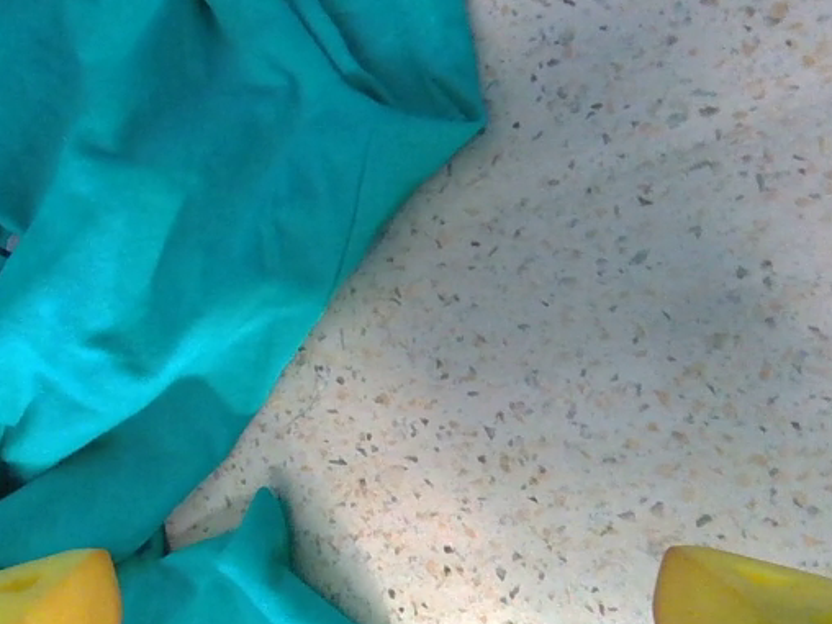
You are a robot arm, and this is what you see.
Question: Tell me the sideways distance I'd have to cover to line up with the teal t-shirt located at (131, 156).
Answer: 6.5 cm to the left to line up with the teal t-shirt located at (131, 156).

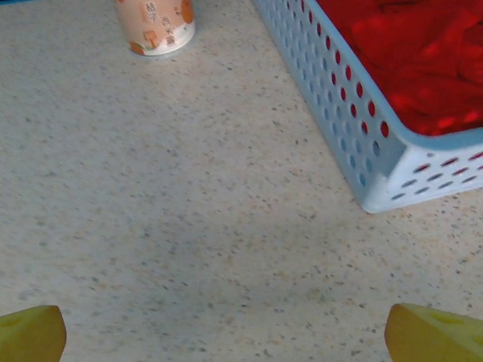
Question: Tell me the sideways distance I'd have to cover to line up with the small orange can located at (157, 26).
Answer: 5.8 cm to the left to line up with the small orange can located at (157, 26).

